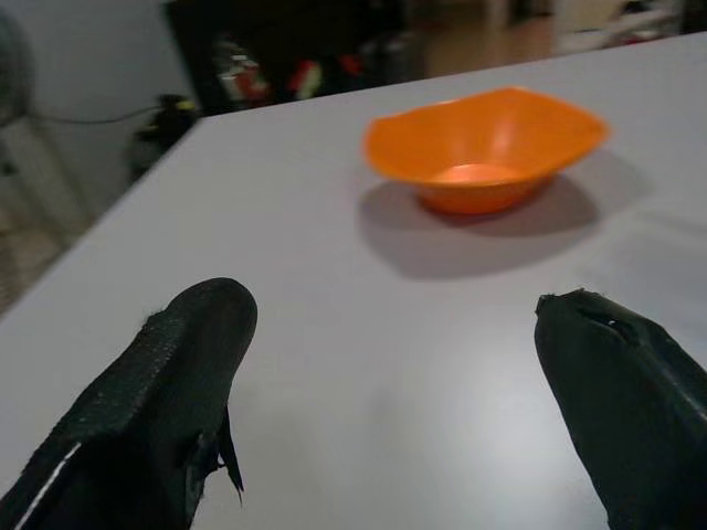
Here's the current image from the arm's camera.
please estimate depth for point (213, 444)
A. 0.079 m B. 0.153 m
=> A
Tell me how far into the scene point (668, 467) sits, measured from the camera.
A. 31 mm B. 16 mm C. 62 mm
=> C
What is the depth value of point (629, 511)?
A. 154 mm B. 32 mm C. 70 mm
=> C
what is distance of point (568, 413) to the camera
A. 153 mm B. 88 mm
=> B
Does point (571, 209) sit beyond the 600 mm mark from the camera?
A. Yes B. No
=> B
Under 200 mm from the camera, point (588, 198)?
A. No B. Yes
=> A
